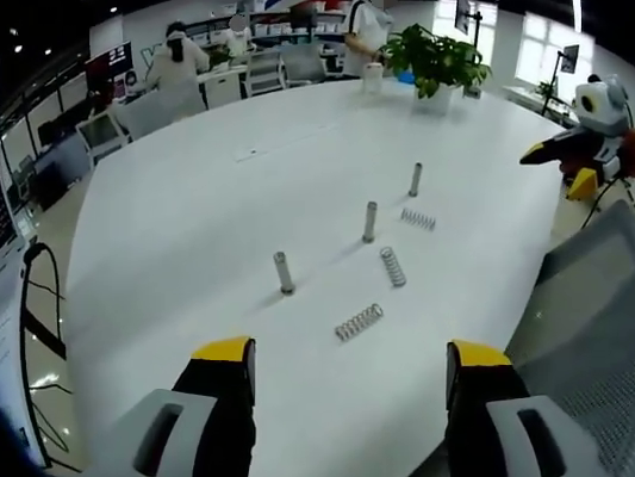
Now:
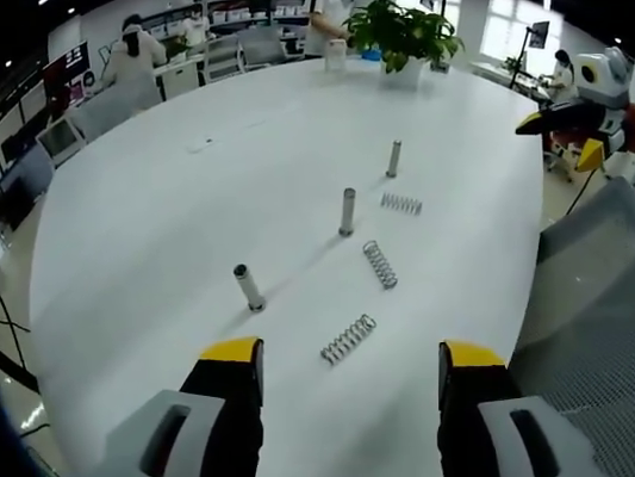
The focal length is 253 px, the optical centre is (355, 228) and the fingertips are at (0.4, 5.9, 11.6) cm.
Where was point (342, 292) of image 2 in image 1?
[359, 286]
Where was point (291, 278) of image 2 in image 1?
[317, 270]
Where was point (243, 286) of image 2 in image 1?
[279, 271]
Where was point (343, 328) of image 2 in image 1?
[356, 312]
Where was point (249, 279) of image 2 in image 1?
[285, 266]
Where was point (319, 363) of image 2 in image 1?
[333, 338]
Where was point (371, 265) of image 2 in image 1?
[385, 267]
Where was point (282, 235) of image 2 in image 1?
[313, 236]
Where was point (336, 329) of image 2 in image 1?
[350, 313]
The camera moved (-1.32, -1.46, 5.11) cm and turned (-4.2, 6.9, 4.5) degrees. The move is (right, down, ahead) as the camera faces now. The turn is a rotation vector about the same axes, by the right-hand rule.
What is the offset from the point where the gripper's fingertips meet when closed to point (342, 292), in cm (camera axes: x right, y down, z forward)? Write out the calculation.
In image 1: (359, 286)
Lens distortion: small
Corrected for the turn = (359, 286) rotated by (4.2, -6.9, -4.5) degrees = (332, 268)
Parallax in y = 268 − 292 = -24 px
Pixels from centre = 268 − 228 = 40 px
Depth = (focal length × move down − pixels from centre × move ahead) / parallax = (253 × (-1.46) − 40 × 5.11) / (-24) = (-369.38 − 204.4) / (-24) = -573.78 / (-24) = 23.9 cm
Right of the camera ≈ -1.3 cm
Down from the camera ≈ 6.3 cm
From the fingertips = (right, down, depth) − fingertips = (-1.3, 6.3, 23.9) − (0.4, 5.9, 11.6) = (-1.7, 0.4, 12.3) cm
Is that point where the fingertips would close? no
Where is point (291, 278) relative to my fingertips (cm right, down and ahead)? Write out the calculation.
In image 1: (317, 270)
Lens distortion: small
Corrected for the turn = (317, 270) rotated by (4.2, -6.9, -4.5) degrees = (288, 256)
Parallax in y = 256 − 278 = -22 px
Pixels from centre = 256 − 228 = 28 px
Depth = (focal length × move down − pixels from centre × move ahead) / parallax = (253 × (-1.46) − 28 × 5.11) / (-22) = (-369.38 − 143.08) / (-22) = -512.46 / (-22) = 23.3 cm
Right of the camera ≈ -6.1 cm
Down from the camera ≈ 4.8 cm
From the fingertips = (right, down, depth) − fingertips = (-6.1, 4.8, 23.3) − (0.4, 5.9, 11.6) = (-6.5, -1.1, 11.7) cm
Is that point where the fingertips would close? no
